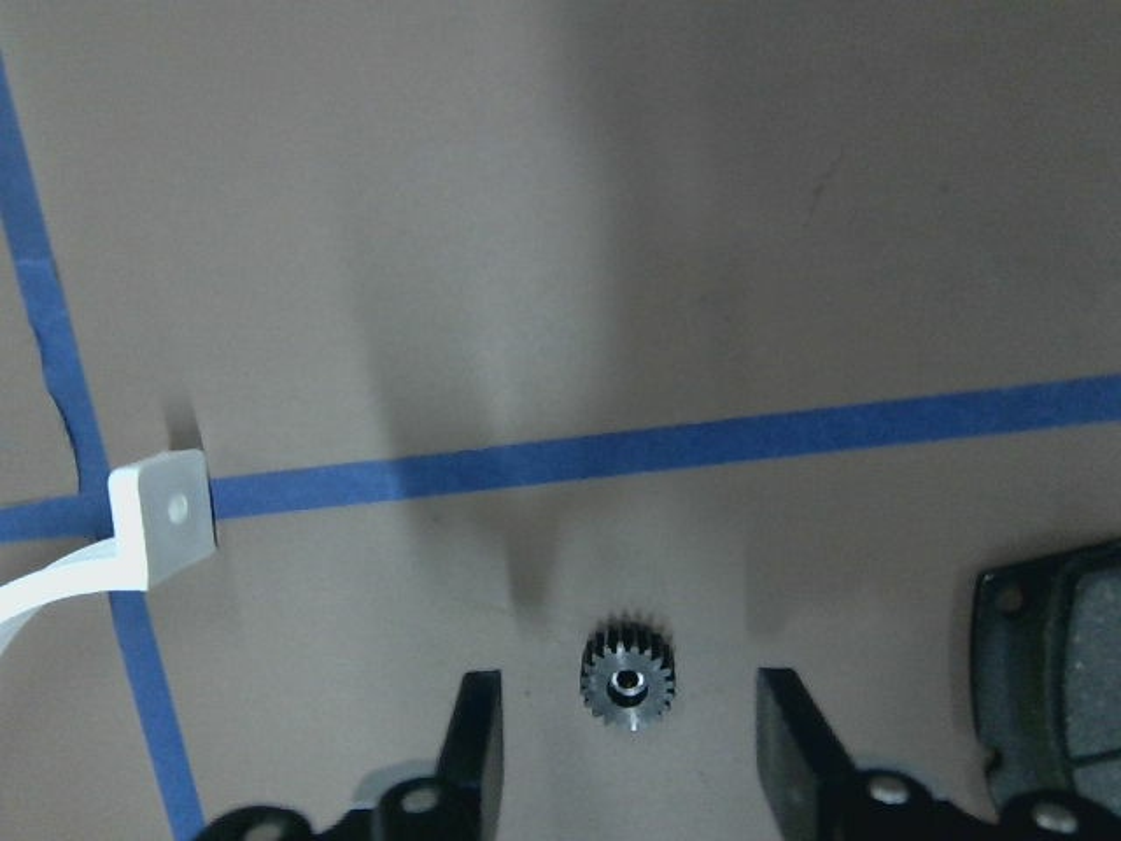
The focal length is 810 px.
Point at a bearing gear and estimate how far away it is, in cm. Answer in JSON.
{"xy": [627, 682], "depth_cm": 18.4}
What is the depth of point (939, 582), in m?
0.181
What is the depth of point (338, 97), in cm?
16.8
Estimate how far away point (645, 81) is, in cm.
16.3
